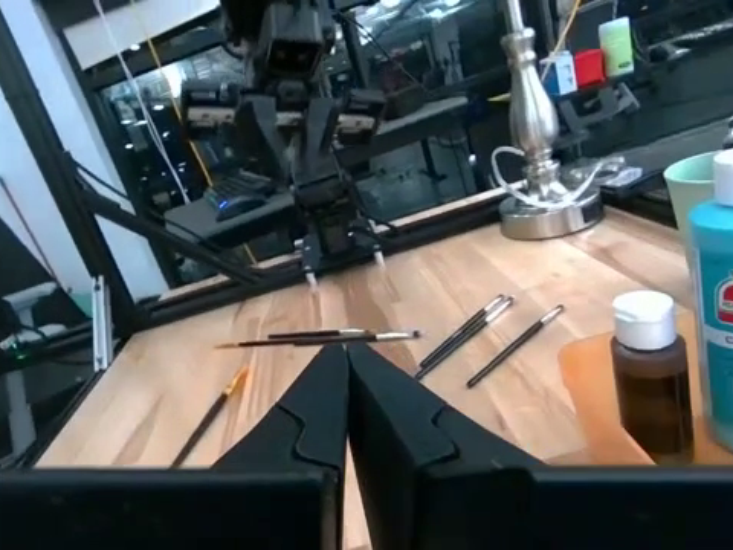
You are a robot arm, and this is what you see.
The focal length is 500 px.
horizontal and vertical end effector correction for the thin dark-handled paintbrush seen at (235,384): left by 8.5 centimetres / down by 23.8 centimetres
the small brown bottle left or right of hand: right
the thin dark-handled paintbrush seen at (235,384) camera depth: 52.7 centimetres
